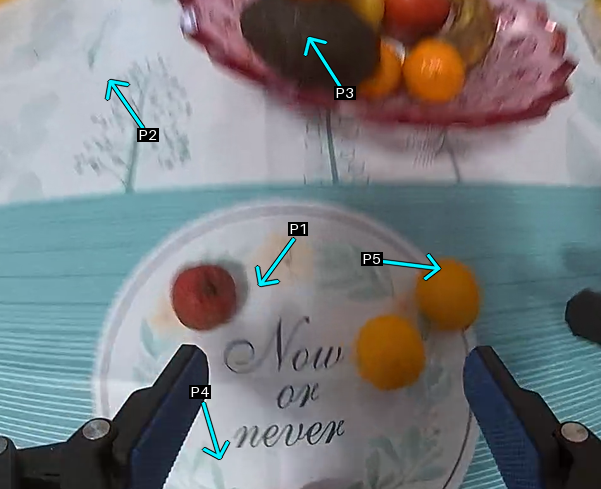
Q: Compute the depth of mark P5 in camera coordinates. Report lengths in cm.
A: 18.1 centimeters
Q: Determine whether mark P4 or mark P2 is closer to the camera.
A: mark P4
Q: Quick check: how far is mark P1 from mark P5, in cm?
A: 9.0 centimeters
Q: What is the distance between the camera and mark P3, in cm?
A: 17.5 centimeters
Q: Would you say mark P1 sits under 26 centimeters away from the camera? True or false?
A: true
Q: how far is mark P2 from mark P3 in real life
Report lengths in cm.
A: 17.7 centimeters
